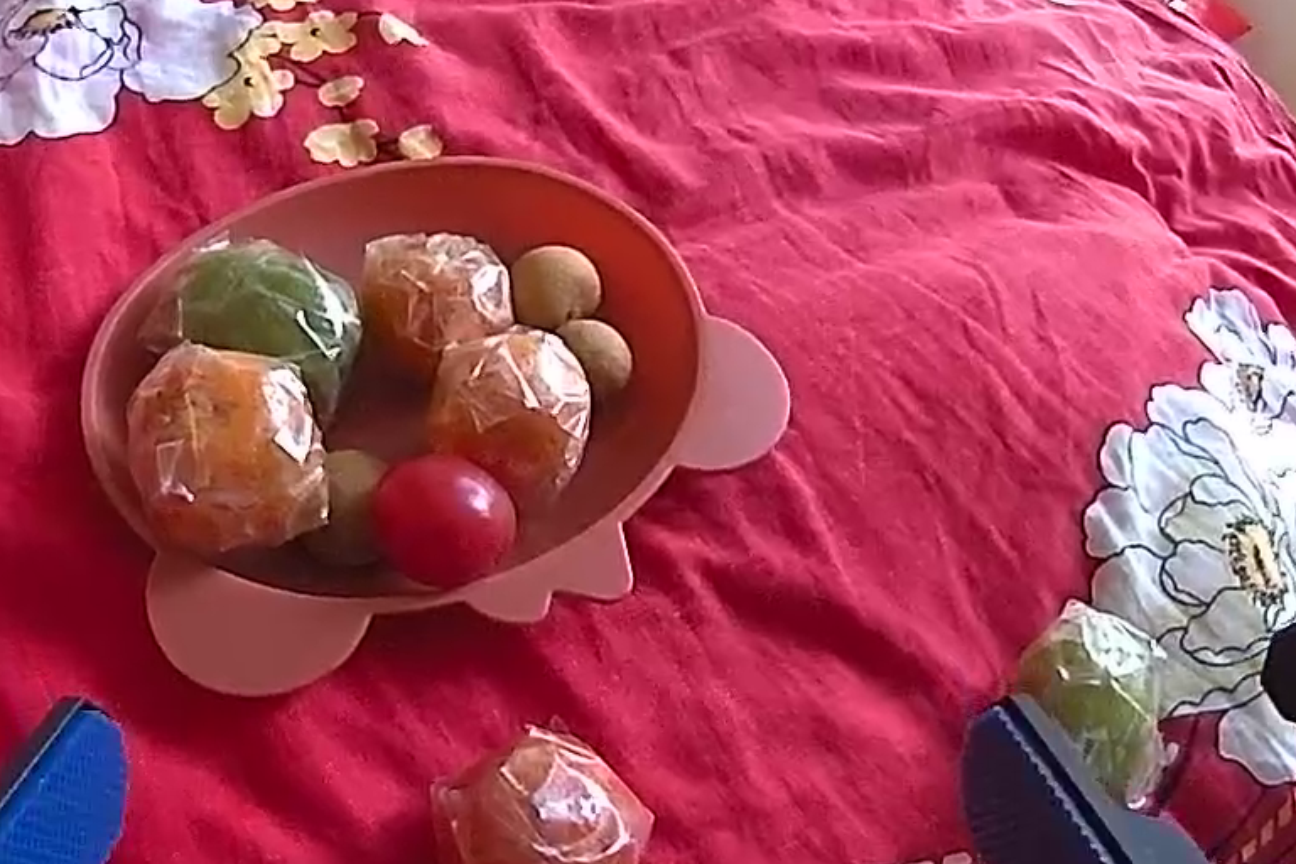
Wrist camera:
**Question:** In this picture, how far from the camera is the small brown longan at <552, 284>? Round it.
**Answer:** 27cm

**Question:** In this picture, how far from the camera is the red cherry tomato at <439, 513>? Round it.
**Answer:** 21cm

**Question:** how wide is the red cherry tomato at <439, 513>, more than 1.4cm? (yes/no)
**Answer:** Yes

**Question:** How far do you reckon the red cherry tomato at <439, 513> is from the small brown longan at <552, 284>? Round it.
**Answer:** 8cm

